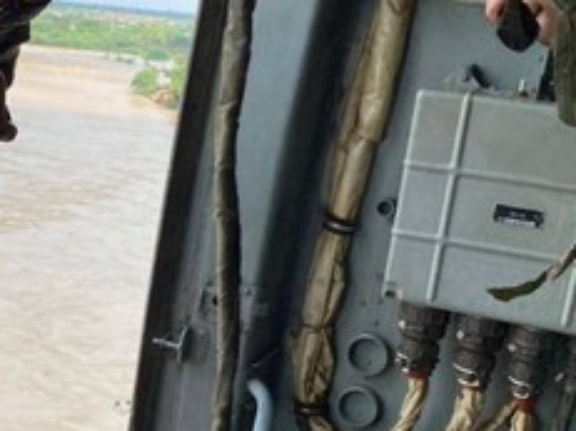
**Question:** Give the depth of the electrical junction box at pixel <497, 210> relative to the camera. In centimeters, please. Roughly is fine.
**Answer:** It's roughly 187cm from the lens.

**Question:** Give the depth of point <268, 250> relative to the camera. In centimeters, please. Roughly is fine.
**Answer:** It's roughly 199cm from the lens.

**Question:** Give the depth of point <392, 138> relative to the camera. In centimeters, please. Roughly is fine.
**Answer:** It's roughly 195cm from the lens.

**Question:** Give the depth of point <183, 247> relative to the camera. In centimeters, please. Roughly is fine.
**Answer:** It's roughly 200cm from the lens.

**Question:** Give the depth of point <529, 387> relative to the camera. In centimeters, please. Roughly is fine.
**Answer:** It's roughly 191cm from the lens.

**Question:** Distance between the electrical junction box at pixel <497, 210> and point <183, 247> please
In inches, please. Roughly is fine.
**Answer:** It's about 14in.

